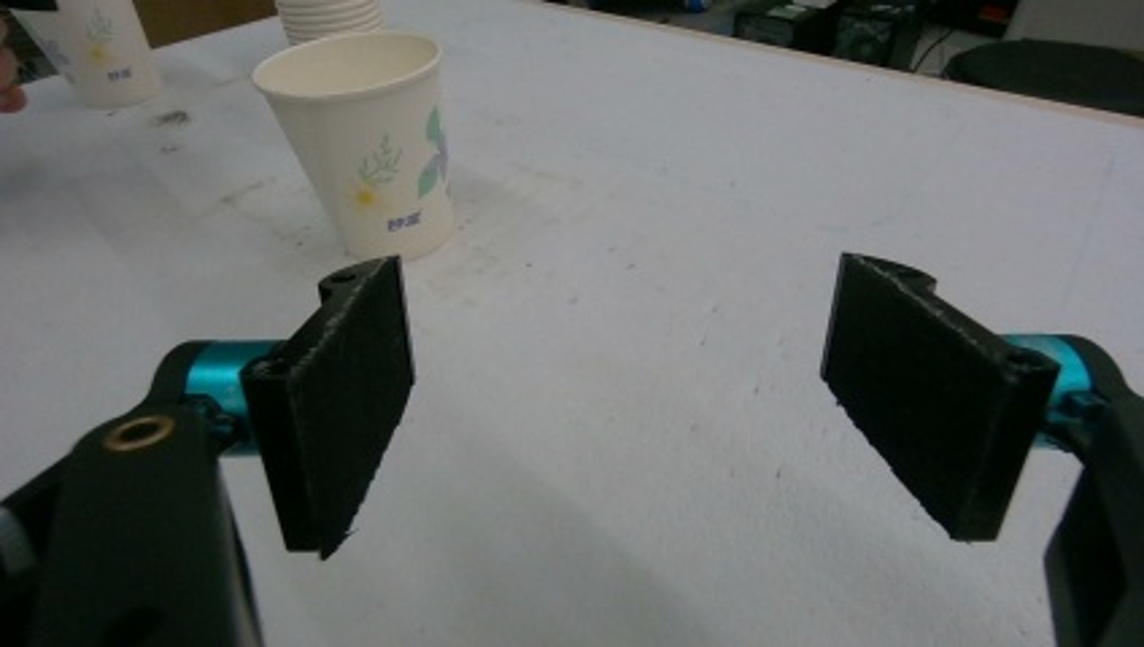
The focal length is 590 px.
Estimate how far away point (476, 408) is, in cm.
19.9
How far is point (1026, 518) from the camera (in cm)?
16.1
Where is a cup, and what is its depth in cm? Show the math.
Position in the image: (338, 114)
Edges: (296, 153), (443, 140)
Span in pixels = √((443 − 296)² + (153 − 140)²) = 148 px
Physical span ≈ 5.8 cm
Depth = focal length × physical span / span in pixels = 590 × 5.8 / 148 = 23.1 cm
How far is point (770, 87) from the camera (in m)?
0.391
